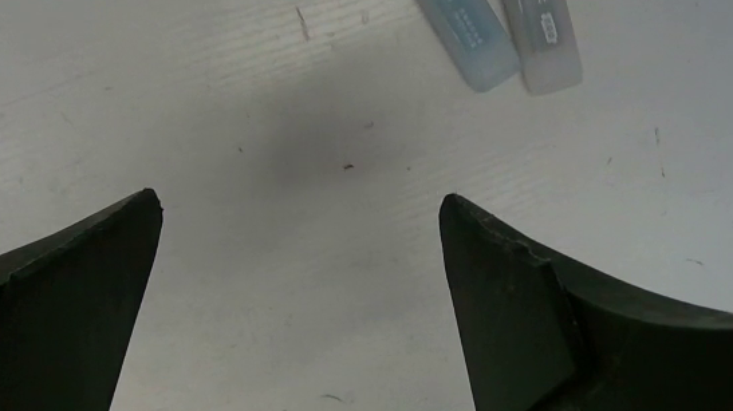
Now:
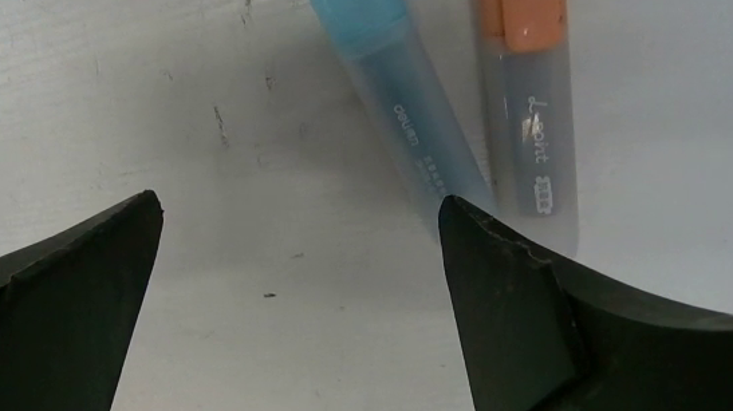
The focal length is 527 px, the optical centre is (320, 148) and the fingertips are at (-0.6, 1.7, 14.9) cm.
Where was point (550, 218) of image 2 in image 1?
[557, 48]
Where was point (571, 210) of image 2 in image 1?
[571, 41]
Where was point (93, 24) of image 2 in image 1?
out of view
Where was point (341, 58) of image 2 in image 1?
out of view
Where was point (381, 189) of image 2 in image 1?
[427, 57]
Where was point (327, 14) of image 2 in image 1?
out of view
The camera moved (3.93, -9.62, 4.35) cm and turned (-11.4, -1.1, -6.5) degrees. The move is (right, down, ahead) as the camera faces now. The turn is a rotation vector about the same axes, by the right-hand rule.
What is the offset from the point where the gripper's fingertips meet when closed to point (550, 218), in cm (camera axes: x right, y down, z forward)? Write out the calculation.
In image 1: (557, 48)
Lens distortion: small
Without the rotation = (557, 48) rotated by (11.4, 1.1, 6.5) degrees = (599, -37)
Parallax in y = -37 - 218 = -255 px
Pixels from centre = -37 - 148 = -185 px
Depth = (focal length · move down - pixels from centre · move ahead) / parallax = (527 · (-9.62) - (-185) · 4.35) / (-255) = (-5069.74 - (-804.75)) / (-255) = -4264.99 / (-255) = 16.7 cm
Right of the camera = (x - centre x) · depth / focal length = (550 - 320) · 16.7 / 527 = 7.3 cm
Down from the camera = (y - centre y) · depth / focal length = (218 - 148) · 16.7 / 527 = 2.2 cm
From the fingertips = (right, down, depth) - fingertips = (7.3, 2.2, 16.7) - (-0.6, 1.7, 14.9) = (7.9, 0.5, 1.8) cm
Would closing now pinch that exact spot? no
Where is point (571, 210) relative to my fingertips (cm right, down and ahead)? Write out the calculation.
In image 1: (571, 41)
Lens distortion: small
Without the rotation = (571, 41) rotated by (11.4, 1.1, 6.5) degrees = (616, -43)
Parallax in y = -43 - 210 = -253 px
Pixels from centre = -43 - 148 = -191 px
Depth = (focal length · move down - pixels from centre · move ahead) / parallax = (527 · (-9.62) - (-191) · 4.35) / (-253) = (-5069.74 - (-830.85)) / (-253) = -4238.89 / (-253) = 16.8 cm
Right of the camera = (x - centre x) · depth / focal length = (571 - 320) · 16.8 / 527 = 8.0 cm
Down from the camera = (y - centre y) · depth / focal length = (210 - 148) · 16.8 / 527 = 2.0 cm
From the fingertips = (right, down, depth) - fingertips = (8.0, 2.0, 16.8) - (-0.6, 1.7, 14.9) = (8.6, 0.3, 1.9) cm
Would closing now pinch that exact spot? no
